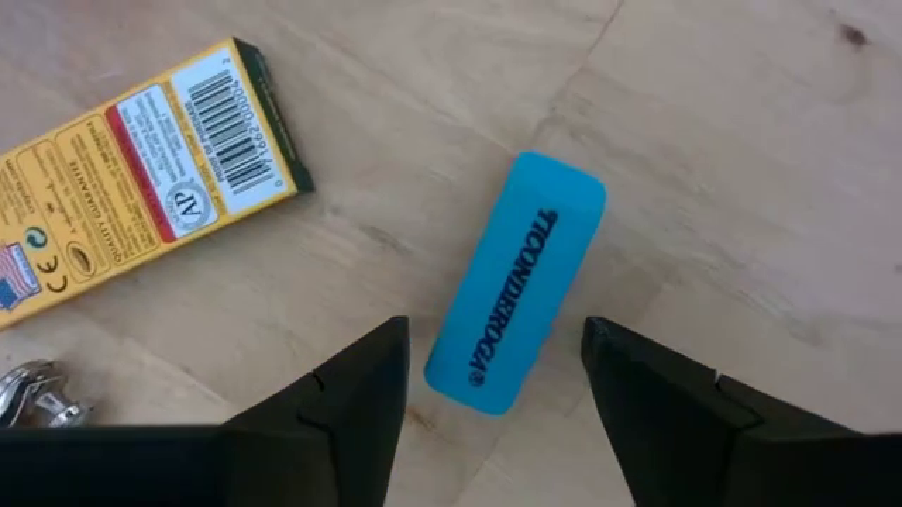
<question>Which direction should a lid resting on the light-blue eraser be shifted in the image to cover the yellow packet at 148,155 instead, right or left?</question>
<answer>left</answer>
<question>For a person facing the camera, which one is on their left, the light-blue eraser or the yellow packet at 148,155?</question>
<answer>the light-blue eraser</answer>
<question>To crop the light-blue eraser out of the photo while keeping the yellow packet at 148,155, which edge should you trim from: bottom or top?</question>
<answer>bottom</answer>
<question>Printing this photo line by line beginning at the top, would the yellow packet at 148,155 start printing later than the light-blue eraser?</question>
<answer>no</answer>
